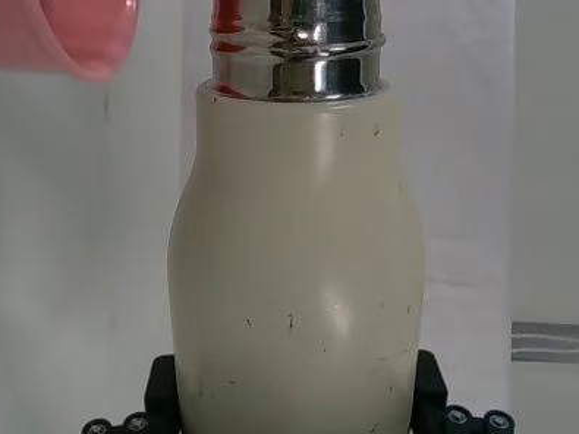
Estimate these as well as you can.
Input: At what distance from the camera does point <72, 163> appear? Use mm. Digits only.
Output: 304
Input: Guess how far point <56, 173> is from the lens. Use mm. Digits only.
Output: 288
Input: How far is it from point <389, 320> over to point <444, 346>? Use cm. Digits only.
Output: 45.2
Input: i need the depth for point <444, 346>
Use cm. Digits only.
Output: 55.7
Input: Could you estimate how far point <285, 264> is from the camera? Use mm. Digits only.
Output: 121
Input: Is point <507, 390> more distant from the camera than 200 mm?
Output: Yes.
